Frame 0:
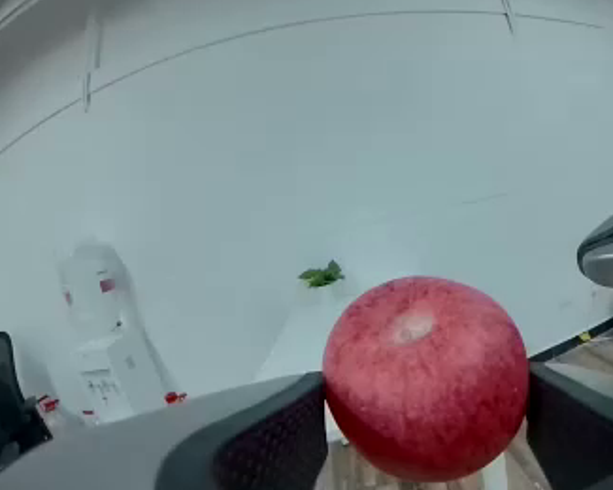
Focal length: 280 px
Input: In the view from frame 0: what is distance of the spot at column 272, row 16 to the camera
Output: Depth: 1.29 m.
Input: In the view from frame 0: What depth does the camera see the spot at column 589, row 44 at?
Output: 0.93 m or so.
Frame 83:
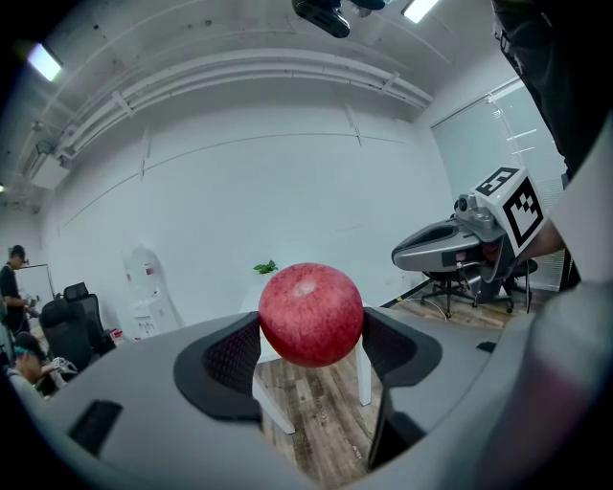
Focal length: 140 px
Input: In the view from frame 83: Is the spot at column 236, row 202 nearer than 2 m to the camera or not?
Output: yes
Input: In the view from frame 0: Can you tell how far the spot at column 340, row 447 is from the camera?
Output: I'd estimate 1.32 m.
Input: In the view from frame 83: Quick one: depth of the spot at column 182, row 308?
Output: Its depth is about 1.09 m.
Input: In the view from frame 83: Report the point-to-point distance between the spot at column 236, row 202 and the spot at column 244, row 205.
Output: They're about 0.08 m apart.
